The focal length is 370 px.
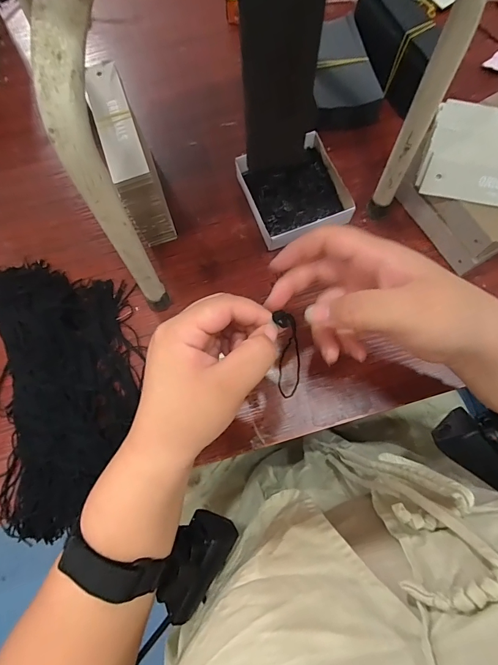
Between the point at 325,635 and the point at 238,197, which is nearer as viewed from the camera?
the point at 325,635

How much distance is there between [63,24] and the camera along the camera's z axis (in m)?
0.15

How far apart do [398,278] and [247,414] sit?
0.20 m

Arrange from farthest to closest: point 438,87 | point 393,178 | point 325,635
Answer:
point 393,178 > point 438,87 > point 325,635

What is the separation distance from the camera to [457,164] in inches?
12.95

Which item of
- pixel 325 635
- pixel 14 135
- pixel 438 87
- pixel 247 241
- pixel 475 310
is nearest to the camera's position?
pixel 325 635

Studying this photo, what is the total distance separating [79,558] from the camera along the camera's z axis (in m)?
0.22

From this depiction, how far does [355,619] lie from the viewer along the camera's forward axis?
0.17 meters

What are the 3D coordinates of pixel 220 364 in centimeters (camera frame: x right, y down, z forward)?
(-1.6, 1.8, 21.1)

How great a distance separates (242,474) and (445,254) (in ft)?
1.14

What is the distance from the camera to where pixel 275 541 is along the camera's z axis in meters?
0.23

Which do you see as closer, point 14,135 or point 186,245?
point 186,245

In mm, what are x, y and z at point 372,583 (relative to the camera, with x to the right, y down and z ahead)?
(59, 119, 176)

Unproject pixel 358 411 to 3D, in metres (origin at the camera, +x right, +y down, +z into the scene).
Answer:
(0.106, 0.077, 0.362)

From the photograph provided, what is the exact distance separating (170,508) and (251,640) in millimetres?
85

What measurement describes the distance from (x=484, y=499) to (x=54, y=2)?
319 millimetres

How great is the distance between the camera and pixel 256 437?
0.36m

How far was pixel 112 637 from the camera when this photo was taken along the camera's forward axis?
0.24 meters

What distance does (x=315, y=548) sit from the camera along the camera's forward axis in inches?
8.18

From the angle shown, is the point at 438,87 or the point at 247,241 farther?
the point at 247,241

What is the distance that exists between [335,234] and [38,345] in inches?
11.46

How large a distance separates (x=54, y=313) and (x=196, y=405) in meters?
0.23

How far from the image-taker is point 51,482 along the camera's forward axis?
1.059 feet
